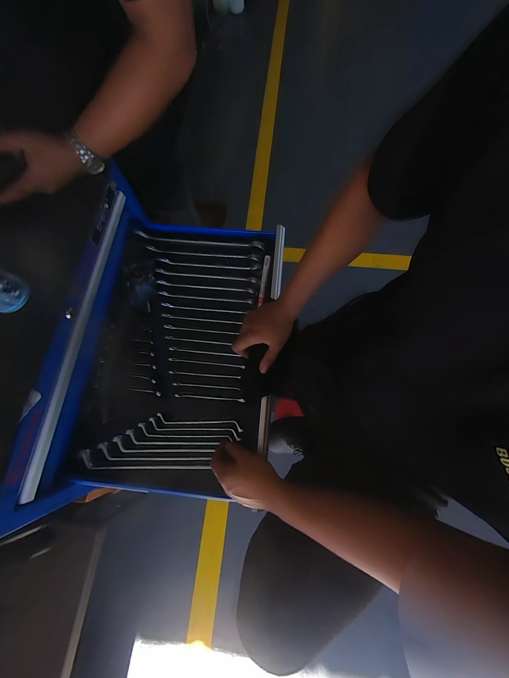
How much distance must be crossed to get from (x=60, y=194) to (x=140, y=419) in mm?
470

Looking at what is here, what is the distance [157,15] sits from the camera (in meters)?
0.375

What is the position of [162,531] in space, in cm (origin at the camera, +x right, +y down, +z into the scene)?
(-60.3, 125.7, 153.6)

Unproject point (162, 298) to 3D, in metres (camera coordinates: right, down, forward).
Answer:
(-0.218, -0.096, 0.555)

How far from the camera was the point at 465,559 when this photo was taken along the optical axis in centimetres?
27.1

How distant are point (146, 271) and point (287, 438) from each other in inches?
24.60

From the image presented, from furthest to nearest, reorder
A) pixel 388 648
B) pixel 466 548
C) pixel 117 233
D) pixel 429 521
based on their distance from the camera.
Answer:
pixel 388 648
pixel 117 233
pixel 429 521
pixel 466 548

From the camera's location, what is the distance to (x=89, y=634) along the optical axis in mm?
1112

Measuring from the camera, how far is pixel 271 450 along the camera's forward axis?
2.575 ft

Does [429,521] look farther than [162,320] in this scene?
No

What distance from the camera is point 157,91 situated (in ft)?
1.542

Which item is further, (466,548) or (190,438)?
(190,438)

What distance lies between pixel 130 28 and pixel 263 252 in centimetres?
40.8

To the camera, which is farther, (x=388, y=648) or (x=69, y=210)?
(x=388, y=648)

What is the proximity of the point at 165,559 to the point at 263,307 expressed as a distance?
6.091ft

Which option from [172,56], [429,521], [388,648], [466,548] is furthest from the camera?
[388,648]

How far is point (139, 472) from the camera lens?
0.455 metres

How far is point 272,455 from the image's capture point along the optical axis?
2.546 feet

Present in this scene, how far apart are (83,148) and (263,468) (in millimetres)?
637

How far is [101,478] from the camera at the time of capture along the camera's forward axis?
454 mm

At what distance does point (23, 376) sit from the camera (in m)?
0.503

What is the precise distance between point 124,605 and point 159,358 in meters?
1.624

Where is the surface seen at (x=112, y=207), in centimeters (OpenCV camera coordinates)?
(-30.1, -28.0, 49.9)
